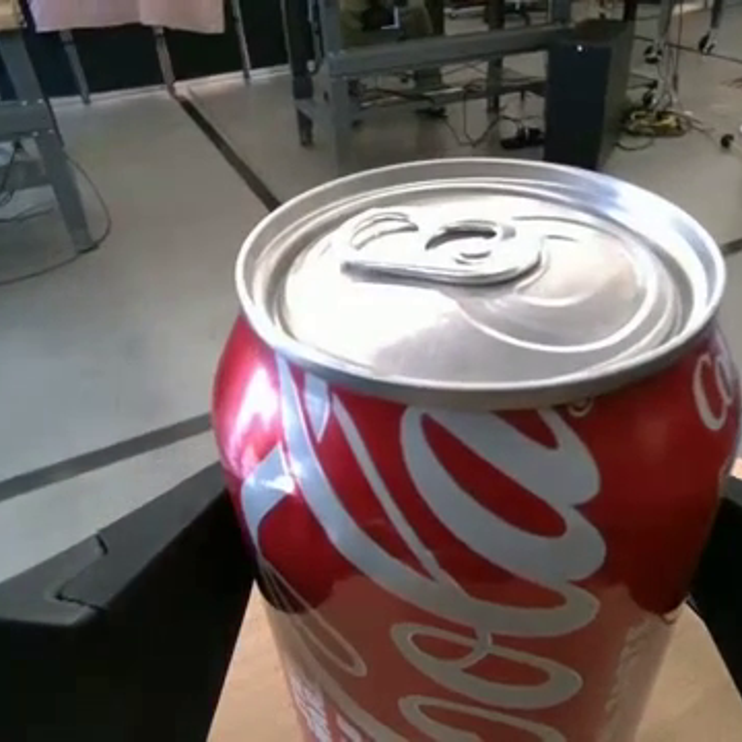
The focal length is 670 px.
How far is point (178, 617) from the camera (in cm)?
7.4
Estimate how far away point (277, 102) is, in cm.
406.4
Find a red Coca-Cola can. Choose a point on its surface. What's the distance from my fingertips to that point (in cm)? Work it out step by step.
Where the fingertips would meet: at (484, 483), depth ~ 10.9 cm
Red Coca-Cola can: at (481, 475), depth ~ 6.6 cm
Ahead = object depth - fingertip depth = 6.6 - 10.9 = -4.3 cm
Right of the fingertips ~ -0.4 cm
Down from the fingertips ~ -0.8 cm
Total distance = sqrt(ahead**2 + right**2 + down**2) = sqrt((-4.3)**2 + (-0.4)**2 + (-0.8)**2) = 4.4 cm
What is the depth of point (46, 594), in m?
0.062
